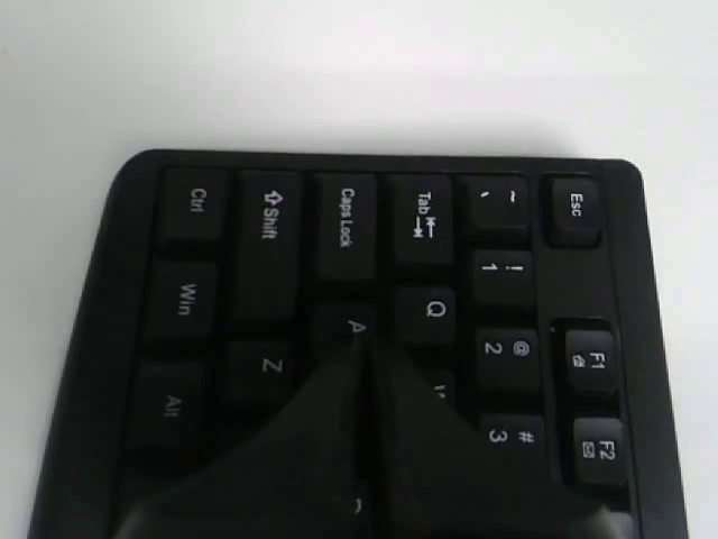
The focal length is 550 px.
What's the depth to point (255, 61)?
A: 32.2 centimeters B: 114.2 centimeters C: 17.1 centimeters D: 60.7 centimeters
=> C
What's the depth to point (605, 19)?
A: 18.0 centimeters B: 35.4 centimeters C: 69.7 centimeters D: 9.1 centimeters
=> A
What's the depth to point (226, 51)?
A: 17.2 centimeters B: 37.7 centimeters C: 7.8 centimeters
=> A
What's the depth to point (580, 337)?
A: 20.0 centimeters B: 8.5 centimeters C: 13.0 centimeters
=> C
What's the depth to point (346, 239)?
A: 13.6 centimeters B: 6.7 centimeters
=> A
